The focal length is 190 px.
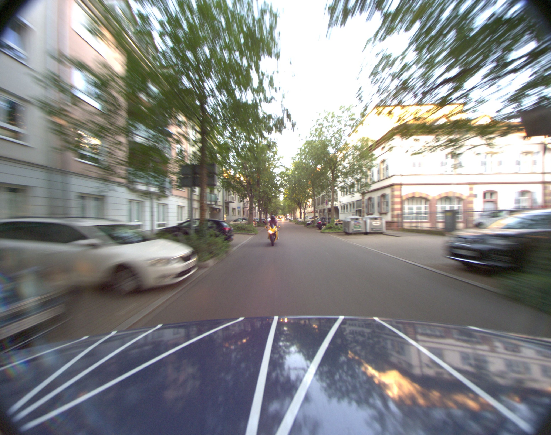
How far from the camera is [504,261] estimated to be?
4.26m

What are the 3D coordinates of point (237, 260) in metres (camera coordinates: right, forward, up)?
(-1.57, 7.68, -1.63)

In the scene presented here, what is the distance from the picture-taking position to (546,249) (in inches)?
142

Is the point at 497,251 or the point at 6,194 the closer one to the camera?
the point at 497,251

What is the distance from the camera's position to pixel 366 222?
15961mm

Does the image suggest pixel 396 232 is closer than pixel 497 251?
No

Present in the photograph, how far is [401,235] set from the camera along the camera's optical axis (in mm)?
15413

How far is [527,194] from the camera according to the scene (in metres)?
18.3

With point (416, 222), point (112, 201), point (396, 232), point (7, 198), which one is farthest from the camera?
point (416, 222)

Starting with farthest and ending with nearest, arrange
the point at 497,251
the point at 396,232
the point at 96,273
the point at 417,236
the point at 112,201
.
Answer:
the point at 396,232 → the point at 417,236 → the point at 112,201 → the point at 497,251 → the point at 96,273

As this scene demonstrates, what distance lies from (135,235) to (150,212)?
9.54 m

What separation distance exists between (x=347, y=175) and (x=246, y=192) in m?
9.80

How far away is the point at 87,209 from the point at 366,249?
13.8 metres

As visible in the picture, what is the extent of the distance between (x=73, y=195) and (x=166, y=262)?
7.98 metres

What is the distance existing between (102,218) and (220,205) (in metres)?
19.5

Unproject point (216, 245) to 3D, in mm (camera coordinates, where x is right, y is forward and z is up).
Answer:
(-2377, 7713, -1021)

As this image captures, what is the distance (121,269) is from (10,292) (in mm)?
1418

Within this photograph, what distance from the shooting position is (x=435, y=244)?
10.5m

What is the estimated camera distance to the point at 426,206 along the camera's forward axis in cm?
1866

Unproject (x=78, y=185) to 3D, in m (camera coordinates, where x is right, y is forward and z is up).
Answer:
(-8.80, 8.59, 1.51)

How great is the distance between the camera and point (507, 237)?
15.5 feet

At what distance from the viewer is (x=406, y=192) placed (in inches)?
720

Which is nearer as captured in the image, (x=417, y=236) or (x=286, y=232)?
(x=417, y=236)
